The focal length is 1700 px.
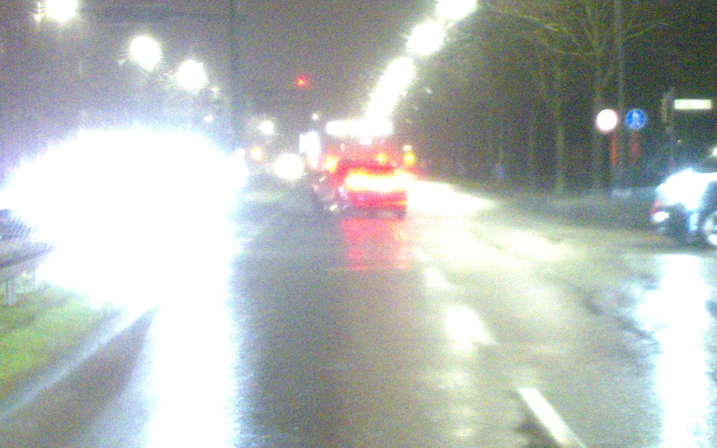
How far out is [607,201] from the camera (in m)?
52.9

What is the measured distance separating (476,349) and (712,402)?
125 inches

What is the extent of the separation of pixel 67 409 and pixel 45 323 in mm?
3154

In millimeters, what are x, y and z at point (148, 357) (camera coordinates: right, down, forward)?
(-1659, 1048, 13466)

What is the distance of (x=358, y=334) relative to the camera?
1531cm

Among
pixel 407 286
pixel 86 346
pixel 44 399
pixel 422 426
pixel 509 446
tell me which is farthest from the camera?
pixel 407 286

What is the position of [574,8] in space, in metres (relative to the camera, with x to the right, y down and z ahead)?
(7.11, -7.05, 55.84)

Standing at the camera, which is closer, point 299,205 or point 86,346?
point 86,346

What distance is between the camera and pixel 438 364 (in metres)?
13.1

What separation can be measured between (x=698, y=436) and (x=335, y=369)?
3.69 m

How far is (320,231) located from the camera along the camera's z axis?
42.4 metres

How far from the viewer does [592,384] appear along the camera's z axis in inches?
476

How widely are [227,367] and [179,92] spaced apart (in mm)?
29791

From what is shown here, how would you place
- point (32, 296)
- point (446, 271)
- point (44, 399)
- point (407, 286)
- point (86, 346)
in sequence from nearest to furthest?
point (44, 399)
point (86, 346)
point (32, 296)
point (407, 286)
point (446, 271)

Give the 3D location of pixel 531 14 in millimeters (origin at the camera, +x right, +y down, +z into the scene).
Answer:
(5833, -7024, 57217)

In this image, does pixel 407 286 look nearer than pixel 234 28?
Yes

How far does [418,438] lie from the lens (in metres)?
9.82

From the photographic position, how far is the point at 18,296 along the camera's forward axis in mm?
15002

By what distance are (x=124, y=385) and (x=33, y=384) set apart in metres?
1.07

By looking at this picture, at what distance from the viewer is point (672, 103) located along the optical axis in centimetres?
5238

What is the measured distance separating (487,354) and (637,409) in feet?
9.68

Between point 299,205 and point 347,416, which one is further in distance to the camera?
point 299,205

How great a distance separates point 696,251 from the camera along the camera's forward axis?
27.4m
